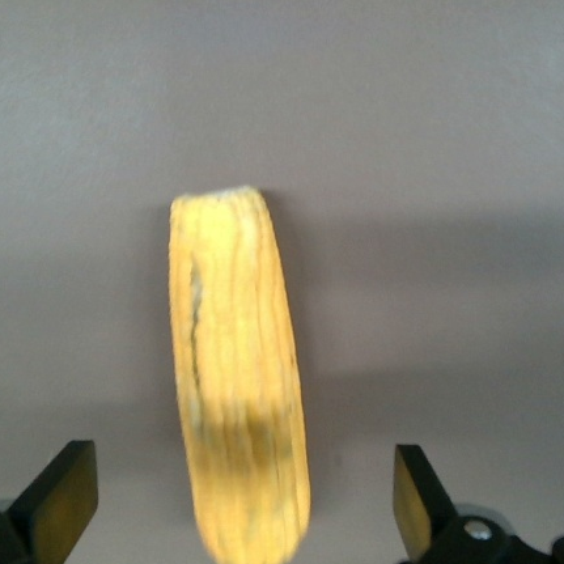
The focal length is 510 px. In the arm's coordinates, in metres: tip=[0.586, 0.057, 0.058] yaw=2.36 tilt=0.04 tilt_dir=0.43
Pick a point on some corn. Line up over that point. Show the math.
Corn: at (237, 381)
Where the gripper would land: (254, 421)
Offset right in the picture ≈ -0.006 m
Offset up in the picture ≈ 0.016 m
Picture right, in the arm's axes = (cos(yaw), sin(yaw)) = (cos(2.36), sin(2.36)) = (-0.710, 0.704)
Picture up, in the arm's axes = (-sin(yaw), cos(yaw)) = (-0.704, -0.710)
Move = offset right × picture right + offset up × picture up = -0.006 × (-0.710, 0.704) + 0.016 × (-0.704, -0.710) = (-0.007, -0.016) m
Target = tip + move = (0.586, 0.057) + (-0.007, -0.016) = (0.579, 0.041) m
Length of the move = √((-0.007)² + (-0.016)²) = 0.017 m
Already lined up (within 0.02 m)? 0.017 < 0.02, so yes
